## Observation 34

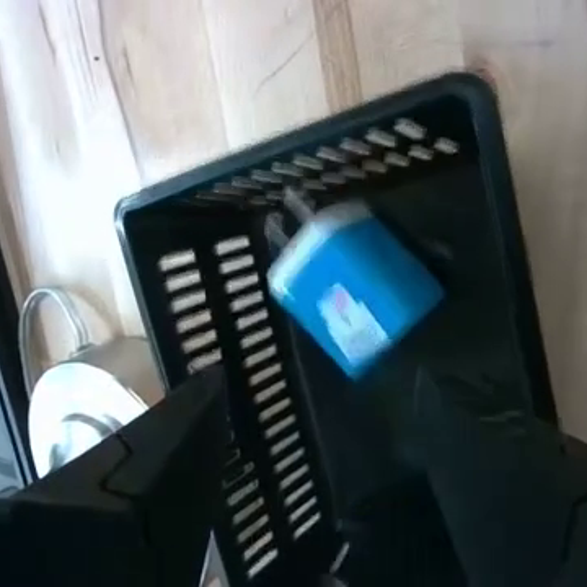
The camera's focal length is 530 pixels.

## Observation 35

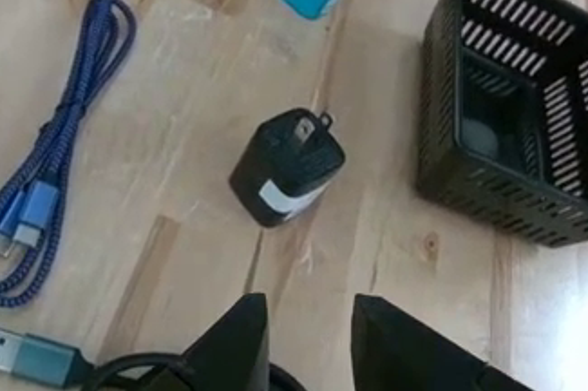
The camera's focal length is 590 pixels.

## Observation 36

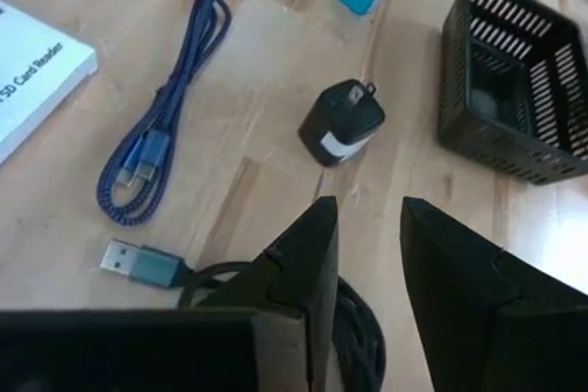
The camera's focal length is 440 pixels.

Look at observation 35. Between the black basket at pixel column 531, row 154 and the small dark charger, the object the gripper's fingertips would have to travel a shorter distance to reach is the small dark charger.
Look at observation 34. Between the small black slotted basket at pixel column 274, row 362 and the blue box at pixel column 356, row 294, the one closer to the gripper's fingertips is the blue box.
